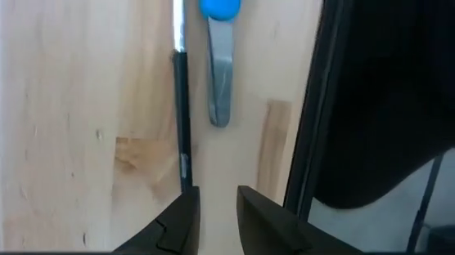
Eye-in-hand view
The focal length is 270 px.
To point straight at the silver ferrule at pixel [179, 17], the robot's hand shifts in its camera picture up.
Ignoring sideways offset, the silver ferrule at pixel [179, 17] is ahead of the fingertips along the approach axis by 3.1 centimeters.
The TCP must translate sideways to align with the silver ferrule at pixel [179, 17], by 1.7 centimeters left.
